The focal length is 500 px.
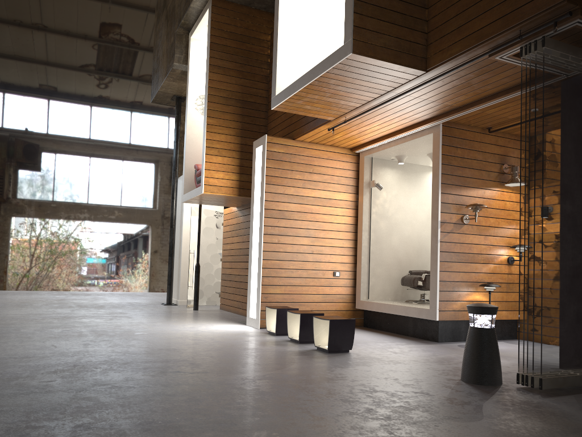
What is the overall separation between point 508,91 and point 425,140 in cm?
186

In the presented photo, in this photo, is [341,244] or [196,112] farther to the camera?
[196,112]

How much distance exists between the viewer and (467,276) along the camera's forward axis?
277 inches

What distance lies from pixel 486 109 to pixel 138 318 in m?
6.47

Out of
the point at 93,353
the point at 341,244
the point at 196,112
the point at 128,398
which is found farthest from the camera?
the point at 196,112

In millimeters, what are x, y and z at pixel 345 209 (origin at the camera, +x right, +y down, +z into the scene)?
(929, -591, 8618)

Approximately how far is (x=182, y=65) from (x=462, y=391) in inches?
350

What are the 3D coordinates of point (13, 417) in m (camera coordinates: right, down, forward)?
(-1.65, 1.04, 3.00)

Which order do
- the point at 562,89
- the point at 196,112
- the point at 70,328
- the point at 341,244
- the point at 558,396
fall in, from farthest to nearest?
the point at 196,112 → the point at 341,244 → the point at 70,328 → the point at 562,89 → the point at 558,396

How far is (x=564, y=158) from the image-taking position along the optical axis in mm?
4342

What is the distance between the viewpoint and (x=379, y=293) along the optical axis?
8.65 metres

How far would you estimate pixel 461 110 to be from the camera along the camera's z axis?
20.8ft

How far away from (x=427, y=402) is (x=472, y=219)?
3.86 meters

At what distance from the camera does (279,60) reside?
21.8 feet

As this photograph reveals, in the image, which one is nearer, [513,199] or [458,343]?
[458,343]

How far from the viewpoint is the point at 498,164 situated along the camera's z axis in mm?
7372

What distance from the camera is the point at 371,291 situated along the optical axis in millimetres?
8581

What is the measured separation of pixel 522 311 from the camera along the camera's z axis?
4.37m

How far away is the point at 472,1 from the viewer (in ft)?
15.6

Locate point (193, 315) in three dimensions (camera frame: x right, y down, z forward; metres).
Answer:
(-1.88, 1.38, 9.72)

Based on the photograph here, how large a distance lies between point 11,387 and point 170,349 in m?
2.07

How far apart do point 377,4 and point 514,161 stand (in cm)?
368

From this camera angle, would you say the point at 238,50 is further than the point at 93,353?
Yes
